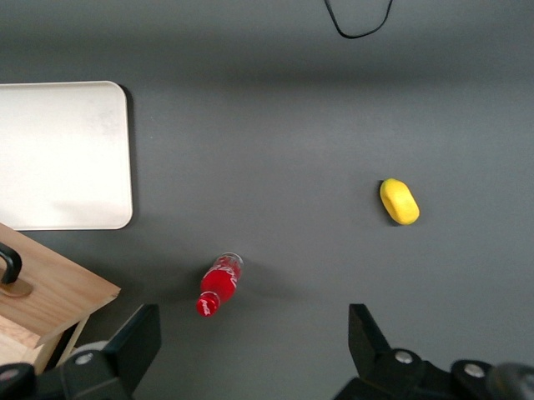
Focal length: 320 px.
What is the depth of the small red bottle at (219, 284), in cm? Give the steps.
Actual span ≈ 5.1 cm
Edges: (205, 274), (232, 294)
Span in the image = √((232 - 205)² + (294 - 274)²) = 34 px
Depth = focal length × actual span / span in the image = 320 × 5.1 / 34 = 48.0 cm
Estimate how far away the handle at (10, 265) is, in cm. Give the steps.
Actual span ≈ 3.7 cm
Edges: (10, 248), (10, 283)
Span in the image = 283 - 248 = 35 px
Depth = focal length × actual span / span in the image = 320 × 3.7 / 35 = 33.8 cm
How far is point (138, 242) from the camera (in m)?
0.608
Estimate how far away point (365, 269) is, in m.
0.602
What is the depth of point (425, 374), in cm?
9.2
